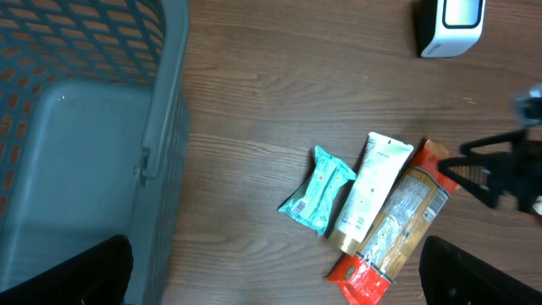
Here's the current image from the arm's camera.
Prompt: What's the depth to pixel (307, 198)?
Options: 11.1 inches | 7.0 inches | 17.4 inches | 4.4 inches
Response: 17.4 inches

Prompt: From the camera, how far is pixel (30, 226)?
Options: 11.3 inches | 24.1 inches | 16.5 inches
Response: 16.5 inches

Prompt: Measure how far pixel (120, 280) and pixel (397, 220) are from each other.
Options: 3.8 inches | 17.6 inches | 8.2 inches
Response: 17.6 inches

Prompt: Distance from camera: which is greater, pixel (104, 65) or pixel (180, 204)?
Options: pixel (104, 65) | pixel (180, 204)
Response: pixel (180, 204)

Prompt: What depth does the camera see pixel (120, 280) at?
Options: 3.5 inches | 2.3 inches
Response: 3.5 inches

